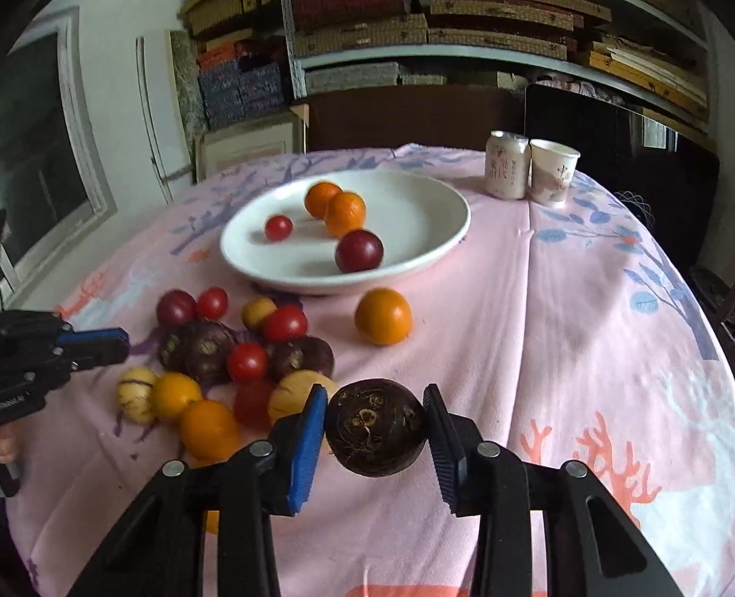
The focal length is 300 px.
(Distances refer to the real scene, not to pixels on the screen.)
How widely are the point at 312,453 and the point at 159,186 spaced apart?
5.246 ft

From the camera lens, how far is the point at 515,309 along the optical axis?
0.21m

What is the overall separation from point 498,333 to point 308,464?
163 millimetres

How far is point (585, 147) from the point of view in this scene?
2.500ft

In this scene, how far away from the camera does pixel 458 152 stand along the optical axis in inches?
21.62

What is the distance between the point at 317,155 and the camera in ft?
1.97

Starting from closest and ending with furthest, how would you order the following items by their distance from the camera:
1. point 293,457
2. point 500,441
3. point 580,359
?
1. point 293,457
2. point 500,441
3. point 580,359

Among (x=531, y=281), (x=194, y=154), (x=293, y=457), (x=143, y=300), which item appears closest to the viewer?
(x=293, y=457)

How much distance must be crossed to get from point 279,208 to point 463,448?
0.35 m

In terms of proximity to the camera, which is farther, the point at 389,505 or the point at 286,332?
the point at 286,332

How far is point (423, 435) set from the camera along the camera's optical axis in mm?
103

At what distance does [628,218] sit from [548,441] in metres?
0.37

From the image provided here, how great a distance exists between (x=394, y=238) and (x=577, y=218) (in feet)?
0.80

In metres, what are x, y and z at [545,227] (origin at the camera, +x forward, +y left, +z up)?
(0.303, -0.205, 0.086)

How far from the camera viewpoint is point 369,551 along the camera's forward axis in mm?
103

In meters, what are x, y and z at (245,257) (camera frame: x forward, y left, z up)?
(0.279, 0.119, 0.042)

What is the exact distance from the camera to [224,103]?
120.6cm

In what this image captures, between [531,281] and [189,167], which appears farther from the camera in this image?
[189,167]

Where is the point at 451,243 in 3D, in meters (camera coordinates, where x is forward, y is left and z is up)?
(0.229, -0.065, 0.044)

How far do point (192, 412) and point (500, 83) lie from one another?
129.7 cm

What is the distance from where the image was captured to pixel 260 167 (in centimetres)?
60.1

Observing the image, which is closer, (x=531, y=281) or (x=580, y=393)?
(x=580, y=393)

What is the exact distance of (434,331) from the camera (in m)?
0.21
